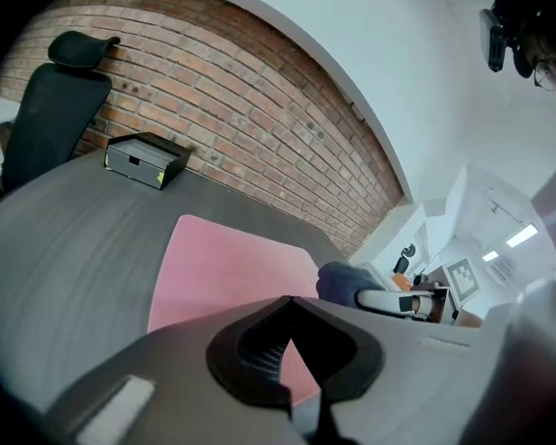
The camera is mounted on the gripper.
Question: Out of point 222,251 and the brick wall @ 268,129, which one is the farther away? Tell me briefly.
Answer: The farther one is the brick wall @ 268,129.

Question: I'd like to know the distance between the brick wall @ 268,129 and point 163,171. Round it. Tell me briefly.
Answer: I'd say 0.44 metres.

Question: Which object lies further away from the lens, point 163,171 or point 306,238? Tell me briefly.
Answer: That would be point 306,238.

